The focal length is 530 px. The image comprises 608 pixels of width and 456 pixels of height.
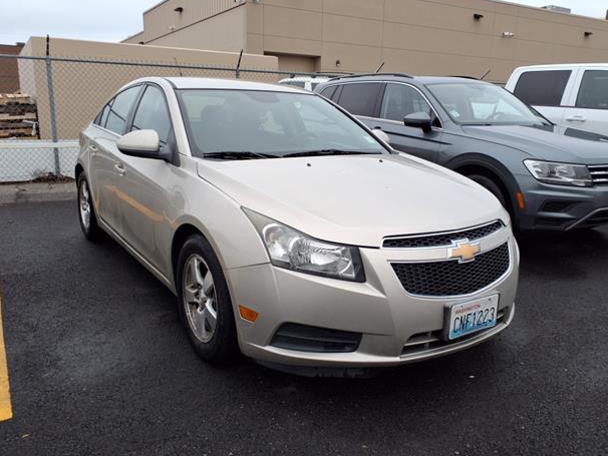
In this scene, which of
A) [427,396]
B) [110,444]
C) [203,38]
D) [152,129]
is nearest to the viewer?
[110,444]

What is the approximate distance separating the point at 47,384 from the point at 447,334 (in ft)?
6.82

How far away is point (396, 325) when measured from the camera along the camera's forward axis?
243cm

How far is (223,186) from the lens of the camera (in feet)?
9.39

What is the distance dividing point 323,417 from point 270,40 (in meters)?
23.1

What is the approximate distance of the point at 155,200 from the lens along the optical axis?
3418mm

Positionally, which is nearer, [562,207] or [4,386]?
[4,386]

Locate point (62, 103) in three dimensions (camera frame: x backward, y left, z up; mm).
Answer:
(-10208, 4605, 2373)

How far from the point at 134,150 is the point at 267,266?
1408mm

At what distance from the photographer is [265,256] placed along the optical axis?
8.12 ft

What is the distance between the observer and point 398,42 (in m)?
27.2

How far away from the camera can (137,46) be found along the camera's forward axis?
10.8m

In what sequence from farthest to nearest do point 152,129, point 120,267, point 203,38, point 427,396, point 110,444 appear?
1. point 203,38
2. point 120,267
3. point 152,129
4. point 427,396
5. point 110,444

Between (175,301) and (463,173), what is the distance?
3153mm

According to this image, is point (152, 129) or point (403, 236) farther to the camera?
point (152, 129)

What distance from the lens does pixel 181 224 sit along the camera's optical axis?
3072mm

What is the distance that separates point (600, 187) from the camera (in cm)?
475

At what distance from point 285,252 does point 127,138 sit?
1495 millimetres

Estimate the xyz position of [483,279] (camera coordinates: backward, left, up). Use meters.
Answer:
(-2.73, -0.92, -0.26)

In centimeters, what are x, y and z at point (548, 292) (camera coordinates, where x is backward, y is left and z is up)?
(-433, -198, -52)

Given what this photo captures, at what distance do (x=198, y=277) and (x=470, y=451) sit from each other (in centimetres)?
165

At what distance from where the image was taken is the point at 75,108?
10403 millimetres

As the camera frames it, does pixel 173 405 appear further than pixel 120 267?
No
